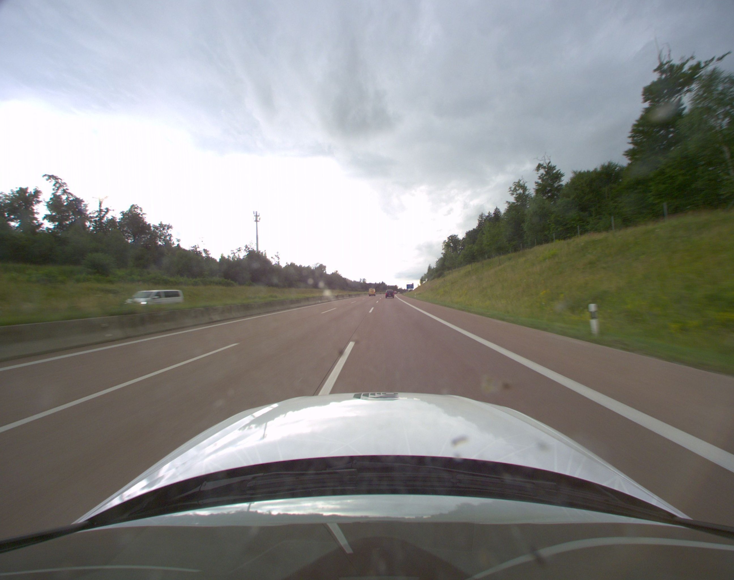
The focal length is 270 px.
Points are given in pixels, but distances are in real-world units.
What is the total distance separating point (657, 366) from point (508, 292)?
63.1ft

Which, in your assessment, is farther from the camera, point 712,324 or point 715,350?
point 712,324

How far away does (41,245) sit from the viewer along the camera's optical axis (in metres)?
47.3

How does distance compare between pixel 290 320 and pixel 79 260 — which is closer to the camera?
pixel 290 320

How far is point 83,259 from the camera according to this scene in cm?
5606

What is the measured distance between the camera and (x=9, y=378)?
5.13 metres

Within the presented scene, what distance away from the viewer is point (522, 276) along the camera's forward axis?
2557 cm

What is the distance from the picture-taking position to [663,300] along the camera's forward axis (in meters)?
10.1

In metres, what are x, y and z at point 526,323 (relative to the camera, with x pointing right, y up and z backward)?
(6.53, -1.46, -11.59)

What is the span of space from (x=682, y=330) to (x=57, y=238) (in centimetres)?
8993

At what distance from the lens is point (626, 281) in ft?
42.5

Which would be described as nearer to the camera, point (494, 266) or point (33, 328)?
point (33, 328)

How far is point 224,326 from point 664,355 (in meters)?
14.7

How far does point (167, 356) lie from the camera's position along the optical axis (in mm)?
6748

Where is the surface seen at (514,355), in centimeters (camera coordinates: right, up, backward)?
(324, -151, -625)

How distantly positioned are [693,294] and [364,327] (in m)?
11.5

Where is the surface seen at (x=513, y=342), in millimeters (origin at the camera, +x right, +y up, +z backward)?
(4009, -1518, -7777)

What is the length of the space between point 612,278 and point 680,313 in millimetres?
6165

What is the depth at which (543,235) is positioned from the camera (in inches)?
1782

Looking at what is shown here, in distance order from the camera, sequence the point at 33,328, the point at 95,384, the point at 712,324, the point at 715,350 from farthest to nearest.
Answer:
1. the point at 712,324
2. the point at 33,328
3. the point at 715,350
4. the point at 95,384

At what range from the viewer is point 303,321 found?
14.5 metres

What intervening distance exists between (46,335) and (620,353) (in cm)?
1466

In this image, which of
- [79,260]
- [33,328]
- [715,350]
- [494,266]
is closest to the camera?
[715,350]
